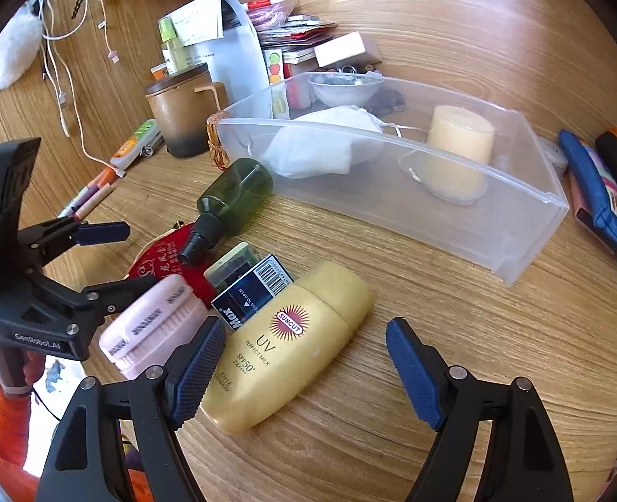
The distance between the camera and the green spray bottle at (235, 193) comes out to 6.8 inches.
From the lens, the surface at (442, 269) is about 6.1 inches away.
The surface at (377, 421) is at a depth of 4.0 inches.
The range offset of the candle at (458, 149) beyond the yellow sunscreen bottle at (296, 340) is 1.7 inches.
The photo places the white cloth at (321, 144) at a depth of 5.9 inches.
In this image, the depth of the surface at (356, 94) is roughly 10.0 inches.
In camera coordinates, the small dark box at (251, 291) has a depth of 5.5 inches.
